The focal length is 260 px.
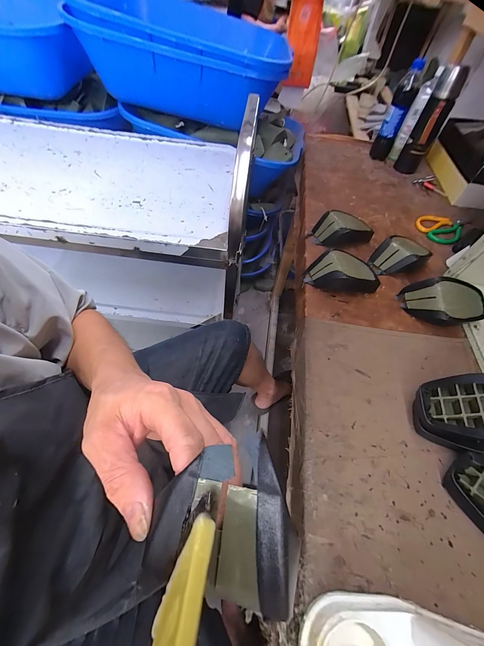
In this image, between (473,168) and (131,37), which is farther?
(473,168)

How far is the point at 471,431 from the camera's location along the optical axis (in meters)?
0.324

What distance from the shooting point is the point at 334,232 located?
1.823ft

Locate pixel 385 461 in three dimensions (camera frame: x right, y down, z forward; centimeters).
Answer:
(19.2, 18.5, 34.4)

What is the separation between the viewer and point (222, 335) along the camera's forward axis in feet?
1.812

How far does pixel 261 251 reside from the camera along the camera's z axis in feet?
3.727

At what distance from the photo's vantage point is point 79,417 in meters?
0.265

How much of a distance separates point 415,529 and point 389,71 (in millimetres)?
1841

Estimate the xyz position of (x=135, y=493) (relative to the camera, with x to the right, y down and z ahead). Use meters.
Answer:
(-0.058, 0.092, 0.139)

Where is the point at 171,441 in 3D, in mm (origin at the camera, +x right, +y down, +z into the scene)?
(-38, 63, 137)

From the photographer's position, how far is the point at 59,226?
0.505 metres

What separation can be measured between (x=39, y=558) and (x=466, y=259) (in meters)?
0.752

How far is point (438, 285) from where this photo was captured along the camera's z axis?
440mm

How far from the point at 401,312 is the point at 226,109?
0.770m

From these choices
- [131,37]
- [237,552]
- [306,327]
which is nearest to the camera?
[237,552]

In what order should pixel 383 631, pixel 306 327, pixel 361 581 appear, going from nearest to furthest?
pixel 383 631 < pixel 361 581 < pixel 306 327

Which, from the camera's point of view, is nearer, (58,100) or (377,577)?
(377,577)

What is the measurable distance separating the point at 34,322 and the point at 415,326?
1.854ft

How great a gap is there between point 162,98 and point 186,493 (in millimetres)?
1027

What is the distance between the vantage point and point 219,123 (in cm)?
82.1

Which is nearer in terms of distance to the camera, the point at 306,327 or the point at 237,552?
the point at 237,552

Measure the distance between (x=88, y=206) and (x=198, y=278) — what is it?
0.319m

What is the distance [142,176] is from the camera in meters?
0.646
